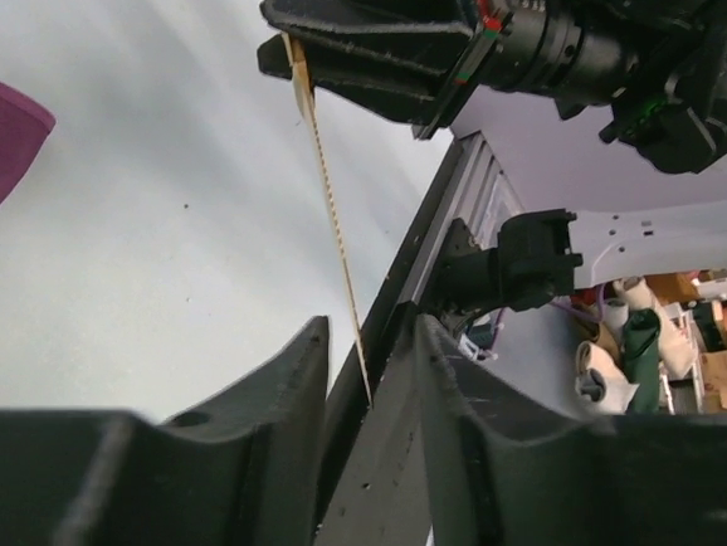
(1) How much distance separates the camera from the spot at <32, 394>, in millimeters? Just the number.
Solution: 243
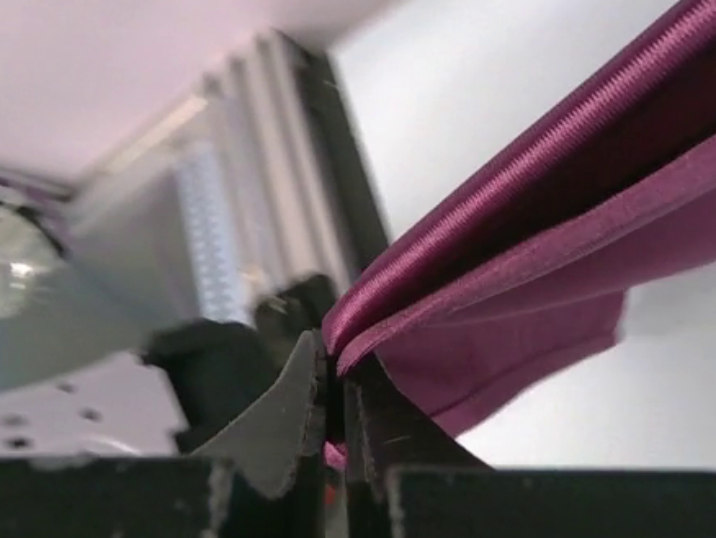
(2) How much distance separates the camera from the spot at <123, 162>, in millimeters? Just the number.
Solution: 591
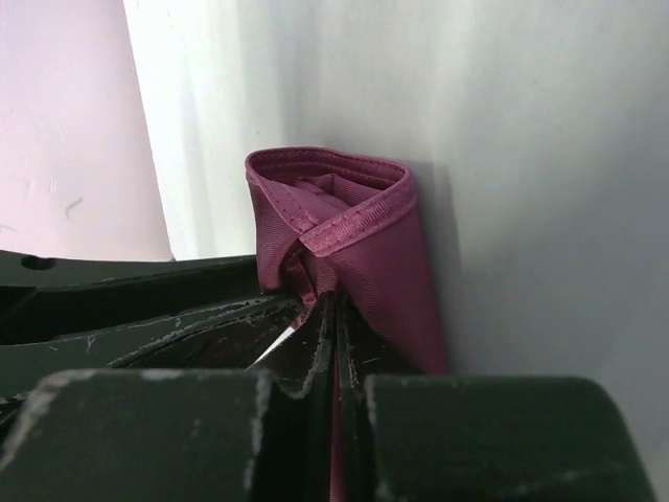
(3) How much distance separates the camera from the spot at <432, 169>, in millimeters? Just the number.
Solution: 112
